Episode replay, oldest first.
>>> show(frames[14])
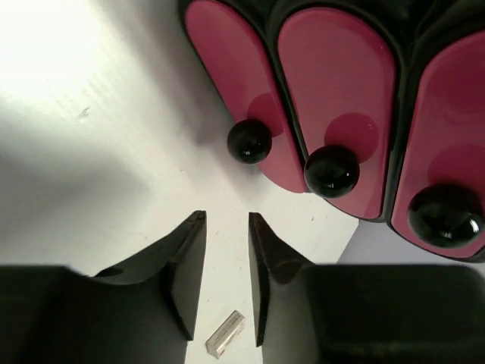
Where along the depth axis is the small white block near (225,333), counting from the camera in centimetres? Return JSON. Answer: {"result_cm": 36.9}
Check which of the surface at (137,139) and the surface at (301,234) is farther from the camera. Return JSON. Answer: {"result": "surface at (301,234)"}
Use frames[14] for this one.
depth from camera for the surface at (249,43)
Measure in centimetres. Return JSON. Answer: {"result_cm": 13.4}
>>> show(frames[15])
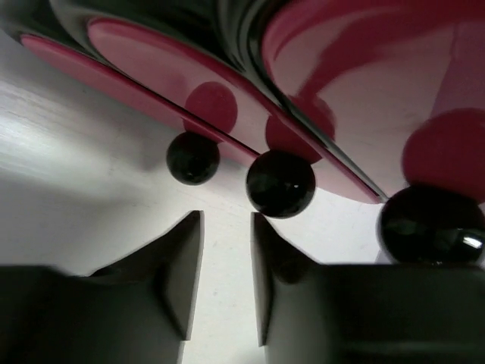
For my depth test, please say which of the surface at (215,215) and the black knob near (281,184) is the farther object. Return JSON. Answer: {"result": "surface at (215,215)"}
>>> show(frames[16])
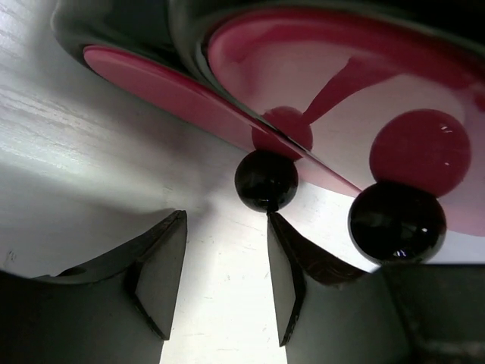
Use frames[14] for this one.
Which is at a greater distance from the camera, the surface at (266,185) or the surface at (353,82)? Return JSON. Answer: {"result": "surface at (266,185)"}
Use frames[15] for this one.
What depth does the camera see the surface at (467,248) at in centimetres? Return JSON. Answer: {"result_cm": 8.2}
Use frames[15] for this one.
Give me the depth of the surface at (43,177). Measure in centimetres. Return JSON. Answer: {"result_cm": 14.7}
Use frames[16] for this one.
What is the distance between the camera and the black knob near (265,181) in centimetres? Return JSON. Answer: {"result_cm": 13.7}
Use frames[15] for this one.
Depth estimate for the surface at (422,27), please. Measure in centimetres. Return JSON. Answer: {"result_cm": 3.7}
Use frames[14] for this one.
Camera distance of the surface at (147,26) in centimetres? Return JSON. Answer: {"result_cm": 15.2}
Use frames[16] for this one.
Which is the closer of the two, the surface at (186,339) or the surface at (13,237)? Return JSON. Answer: {"result": "surface at (13,237)"}
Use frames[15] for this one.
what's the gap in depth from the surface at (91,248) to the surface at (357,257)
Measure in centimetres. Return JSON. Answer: {"result_cm": 42.3}
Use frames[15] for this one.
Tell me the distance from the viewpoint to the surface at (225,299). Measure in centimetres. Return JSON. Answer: {"result_cm": 29.5}
